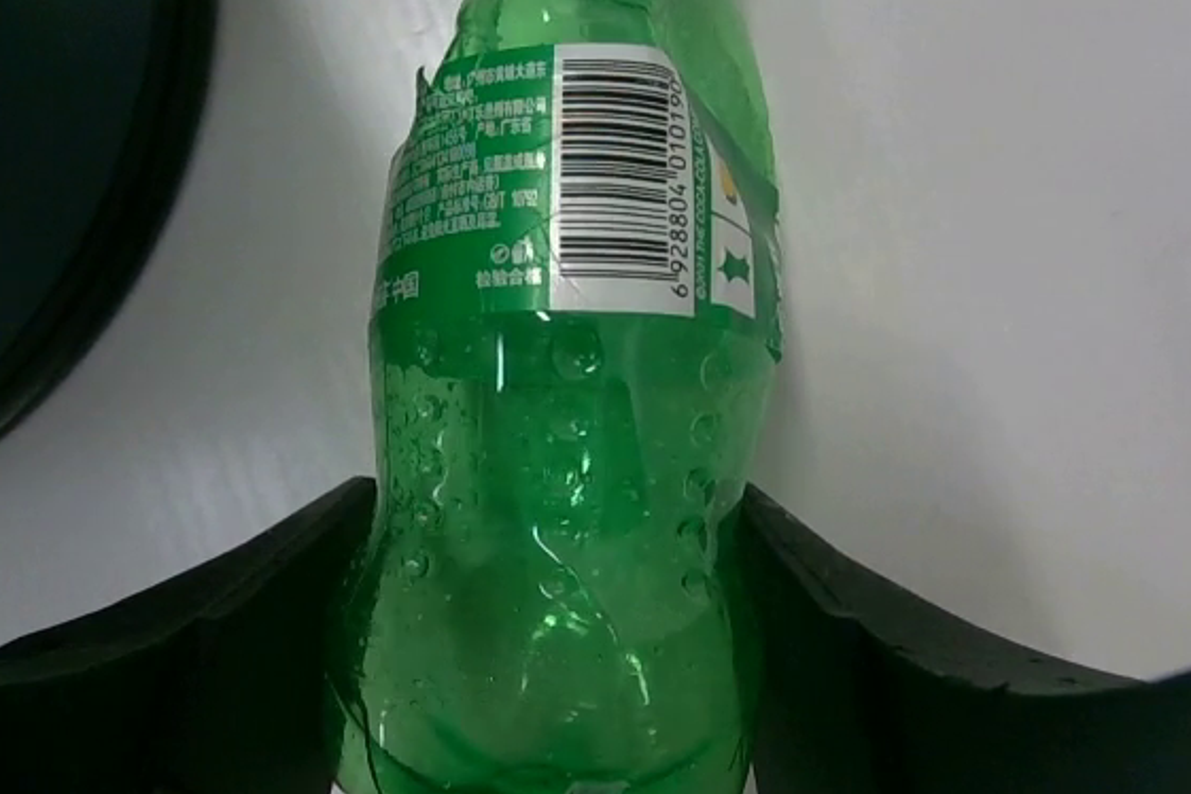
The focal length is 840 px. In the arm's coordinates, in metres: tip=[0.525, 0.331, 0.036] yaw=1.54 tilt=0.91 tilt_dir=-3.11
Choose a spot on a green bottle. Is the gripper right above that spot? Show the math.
Green bottle: at (546, 652)
Going straight down, the gripper lands at: (548, 500)
Gap right in the image: about 0.006 m
Gap up in the image: about -0.013 m
Image right, in the arm's axes = (cos(yaw), sin(yaw)) = (cos(1.54), sin(1.54)) = (0.031, 1.000)
Image up, in the arm's axes = (-sin(yaw), cos(yaw)) = (-1.000, 0.031)
Move = gap right * image right + gap up * image up = 0.006 * (0.031, 1.000) + (-0.013) * (-1.000, 0.031) = (0.013, 0.006) m
Goal = tip + move = (0.525, 0.331) + (0.013, 0.006) = (0.538, 0.337) m
Length of the move = sqrt(0.013^2 + 0.006^2) = 0.014 m
Lined up (within 0.02 m)? 0.014 < 0.02, so yes
